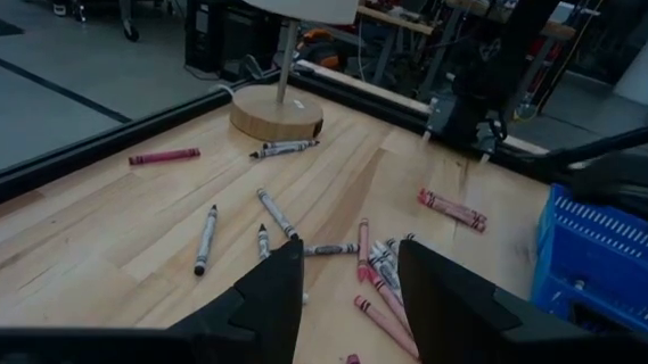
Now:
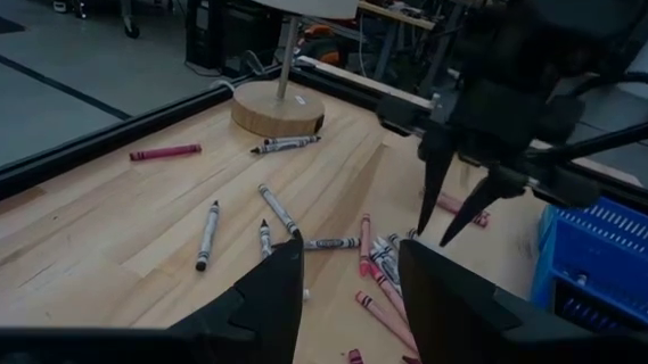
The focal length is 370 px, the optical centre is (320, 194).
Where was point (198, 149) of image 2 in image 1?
[197, 153]
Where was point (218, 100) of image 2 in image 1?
[217, 104]
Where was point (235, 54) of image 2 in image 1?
[234, 57]
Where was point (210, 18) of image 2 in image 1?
[209, 22]
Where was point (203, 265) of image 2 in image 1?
[201, 269]
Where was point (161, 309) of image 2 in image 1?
[159, 312]
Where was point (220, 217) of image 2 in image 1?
[218, 221]
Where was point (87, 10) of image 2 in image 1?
[86, 14]
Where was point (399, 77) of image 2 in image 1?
[397, 81]
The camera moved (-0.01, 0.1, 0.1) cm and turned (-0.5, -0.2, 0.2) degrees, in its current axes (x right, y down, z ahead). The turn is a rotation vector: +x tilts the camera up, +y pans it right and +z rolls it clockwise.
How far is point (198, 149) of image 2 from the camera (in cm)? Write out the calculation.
Same point in image 1: (197, 153)
Lens distortion: small
Without the rotation = (197, 153) rotated by (0.5, 0.2, -0.2) degrees = (198, 150)
Shift in y = 150 - 149 = 1 px, too small to triangulate
Depth ≈ 45.5 cm
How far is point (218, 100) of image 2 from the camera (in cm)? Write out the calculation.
Same point in image 1: (217, 104)
Lens distortion: small
Without the rotation = (217, 104) rotated by (0.5, 0.2, -0.2) degrees = (218, 101)
Shift in y = 101 - 100 = 1 px, too small to triangulate
Depth ≈ 57.3 cm
